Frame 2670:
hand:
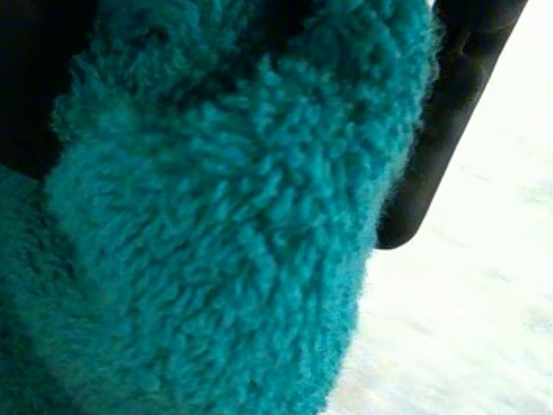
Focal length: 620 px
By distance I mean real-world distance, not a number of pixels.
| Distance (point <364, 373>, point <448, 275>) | 11.9 cm |
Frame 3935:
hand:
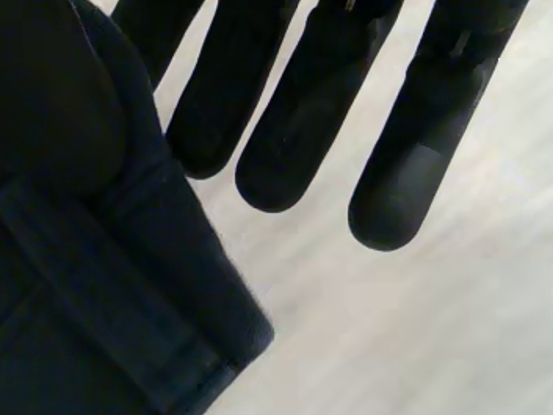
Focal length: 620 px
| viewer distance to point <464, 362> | 54.2 cm |
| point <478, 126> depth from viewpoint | 60.2 cm |
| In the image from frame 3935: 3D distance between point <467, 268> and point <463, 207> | 5.6 cm |
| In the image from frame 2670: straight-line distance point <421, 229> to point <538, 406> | 19.3 cm |
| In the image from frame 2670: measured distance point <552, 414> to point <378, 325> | 18.4 cm |
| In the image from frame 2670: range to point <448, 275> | 58.3 cm |
